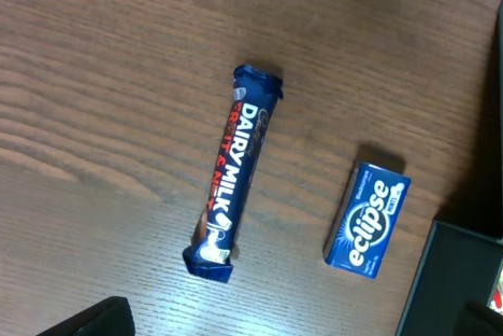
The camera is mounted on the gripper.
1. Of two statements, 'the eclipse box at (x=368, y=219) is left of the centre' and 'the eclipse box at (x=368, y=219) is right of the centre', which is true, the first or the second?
the second
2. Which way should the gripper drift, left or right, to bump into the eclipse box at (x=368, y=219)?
right
